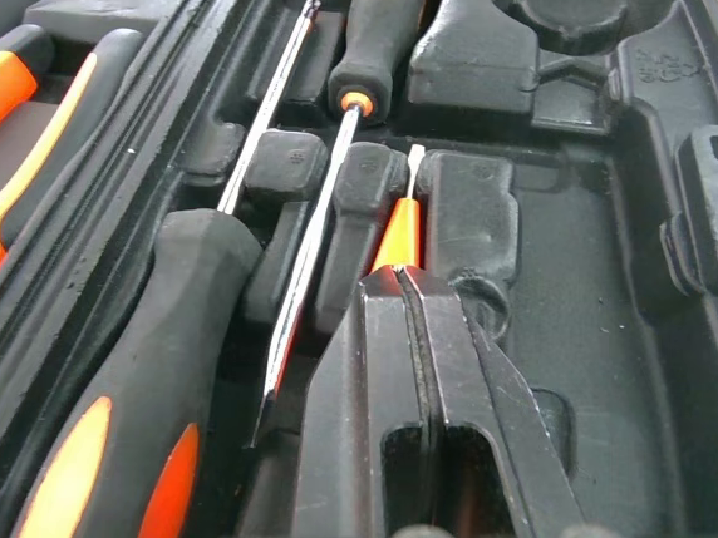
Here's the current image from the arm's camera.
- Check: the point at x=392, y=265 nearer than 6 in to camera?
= yes
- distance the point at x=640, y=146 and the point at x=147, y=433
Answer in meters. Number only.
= 0.128
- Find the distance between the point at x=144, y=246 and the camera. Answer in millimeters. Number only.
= 110
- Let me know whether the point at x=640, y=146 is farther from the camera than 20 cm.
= no
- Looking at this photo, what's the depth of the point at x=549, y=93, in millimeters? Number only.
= 140
